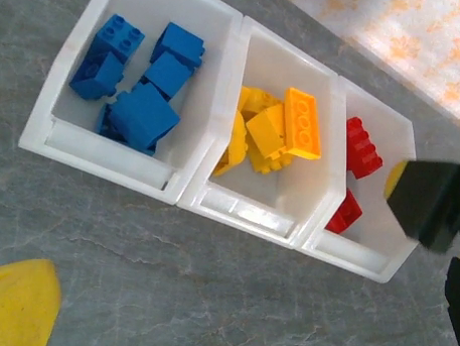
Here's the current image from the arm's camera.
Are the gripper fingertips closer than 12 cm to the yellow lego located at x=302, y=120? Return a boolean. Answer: false
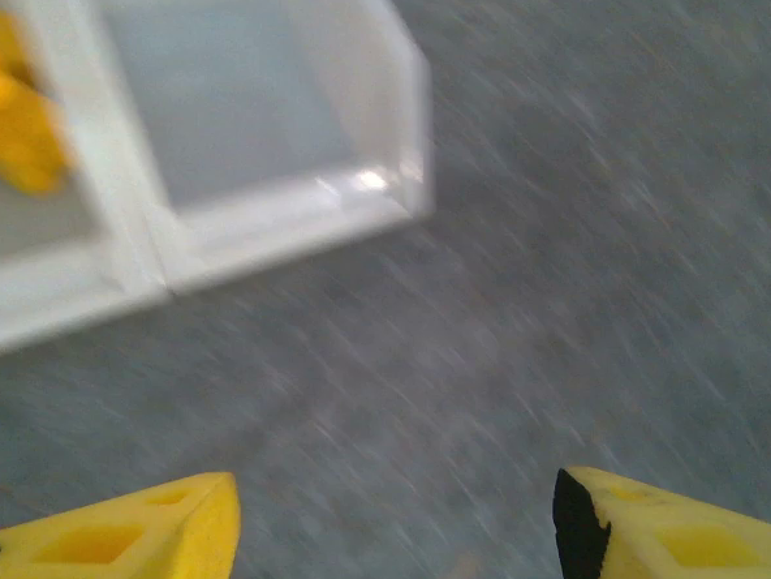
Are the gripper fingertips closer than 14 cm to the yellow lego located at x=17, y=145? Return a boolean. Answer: false
